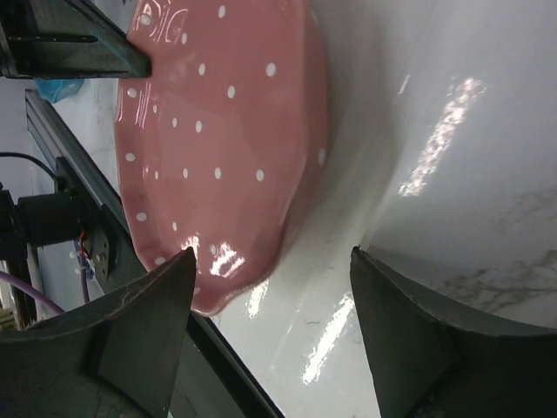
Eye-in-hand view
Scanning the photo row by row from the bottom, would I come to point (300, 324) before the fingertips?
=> Yes.
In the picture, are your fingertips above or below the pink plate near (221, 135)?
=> The fingertips appear below the pink plate near (221, 135) in the picture.
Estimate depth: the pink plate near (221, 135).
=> Estimated at 184 mm.
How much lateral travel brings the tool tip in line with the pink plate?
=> For the pink plate: 28 mm left.
